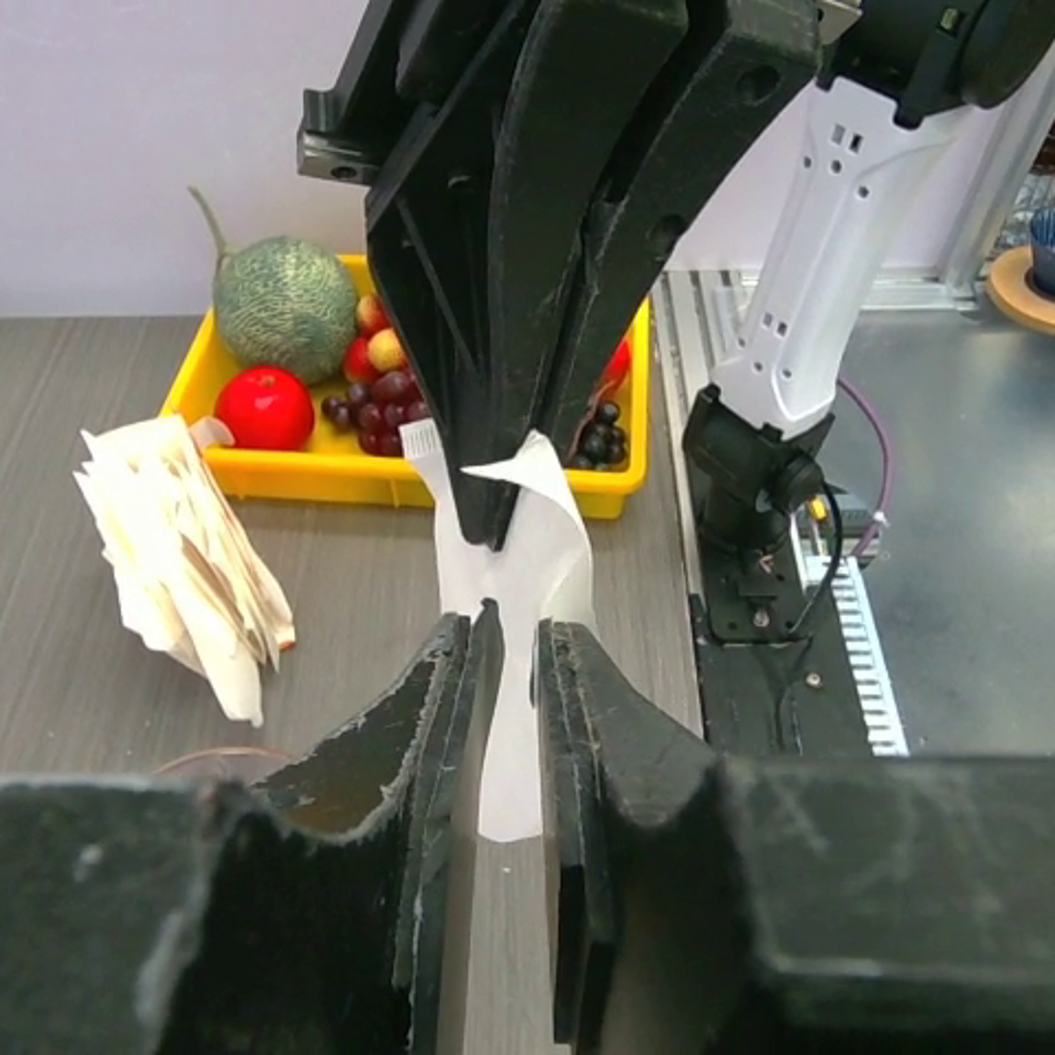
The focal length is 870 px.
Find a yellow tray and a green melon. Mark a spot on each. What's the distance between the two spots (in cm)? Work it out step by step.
Yellow tray: pixel (335, 471), depth ≈ 63.1 cm
Green melon: pixel (284, 295), depth ≈ 66.6 cm
Offset in the image plane ≈ 14.7 cm
Depth offset = 66.6 − 63.1 = 3.5 cm
Total distance = √(offset in the image plane² + depth offset²) = √(14.7² + 3.5²) = 15.1 cm
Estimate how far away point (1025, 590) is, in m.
0.629
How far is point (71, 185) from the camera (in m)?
0.754
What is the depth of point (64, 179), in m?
0.749
